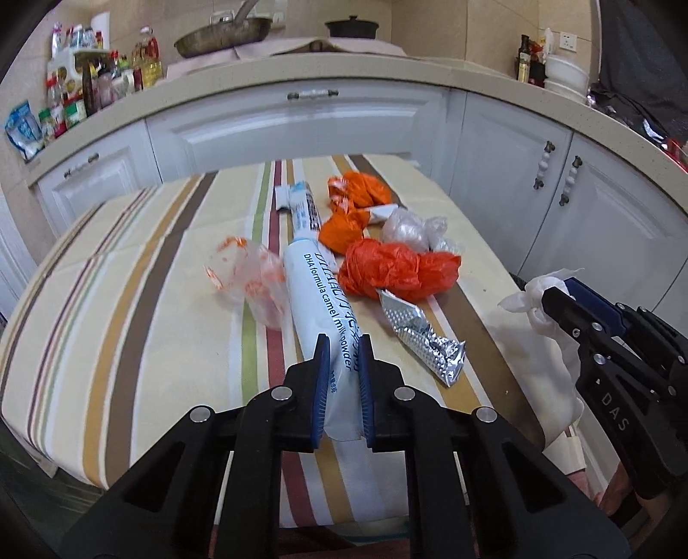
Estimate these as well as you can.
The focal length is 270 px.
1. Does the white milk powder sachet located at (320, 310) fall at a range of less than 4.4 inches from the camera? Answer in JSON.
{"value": false}
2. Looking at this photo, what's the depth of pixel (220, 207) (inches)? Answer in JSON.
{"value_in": 13.4}
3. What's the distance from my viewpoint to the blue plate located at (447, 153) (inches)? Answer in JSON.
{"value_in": null}
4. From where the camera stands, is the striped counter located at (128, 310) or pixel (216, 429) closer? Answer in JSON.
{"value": "pixel (216, 429)"}
